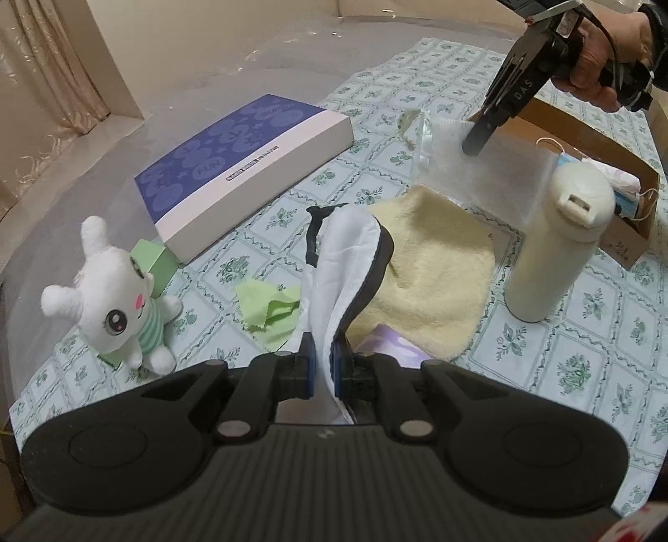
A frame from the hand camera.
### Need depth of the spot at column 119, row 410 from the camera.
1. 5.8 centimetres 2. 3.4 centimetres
1

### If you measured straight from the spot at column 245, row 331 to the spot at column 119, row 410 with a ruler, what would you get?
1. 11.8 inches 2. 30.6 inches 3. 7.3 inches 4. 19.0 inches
1

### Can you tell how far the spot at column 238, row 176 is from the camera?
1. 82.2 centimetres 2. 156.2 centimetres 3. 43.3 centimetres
3

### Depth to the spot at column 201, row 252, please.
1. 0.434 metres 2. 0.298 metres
1

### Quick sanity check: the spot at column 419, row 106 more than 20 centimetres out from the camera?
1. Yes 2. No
1

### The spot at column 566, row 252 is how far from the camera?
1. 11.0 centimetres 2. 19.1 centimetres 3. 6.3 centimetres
2

